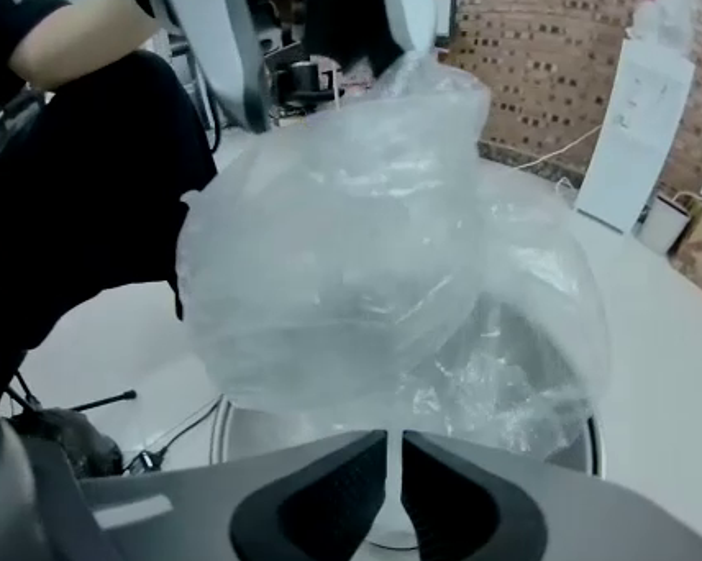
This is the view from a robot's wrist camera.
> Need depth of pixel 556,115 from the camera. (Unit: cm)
103.6 centimetres
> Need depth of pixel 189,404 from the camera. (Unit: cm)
45.5 centimetres
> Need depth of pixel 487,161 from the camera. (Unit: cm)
147.6 centimetres
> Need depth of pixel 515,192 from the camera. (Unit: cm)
105.0 centimetres
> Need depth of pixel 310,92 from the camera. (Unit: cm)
181.6 centimetres
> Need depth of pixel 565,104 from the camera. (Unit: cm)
96.4 centimetres
